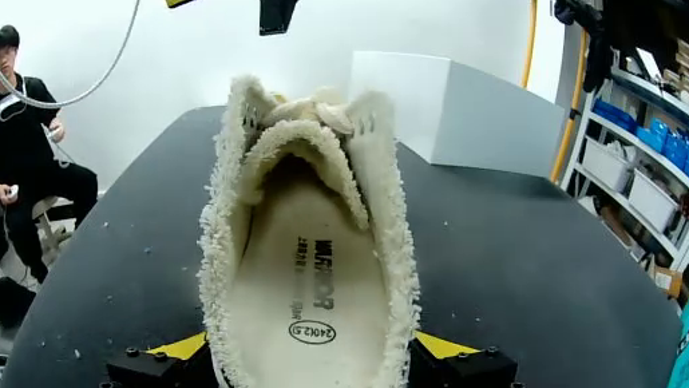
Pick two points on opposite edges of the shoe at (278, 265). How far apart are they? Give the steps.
True size ≈ 7.1 cm
Endpoints: (202, 265), (414, 265)
Size in pixels = 414 - 202 = 212 px
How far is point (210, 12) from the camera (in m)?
0.99
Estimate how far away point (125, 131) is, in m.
1.28
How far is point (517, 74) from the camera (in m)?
1.23
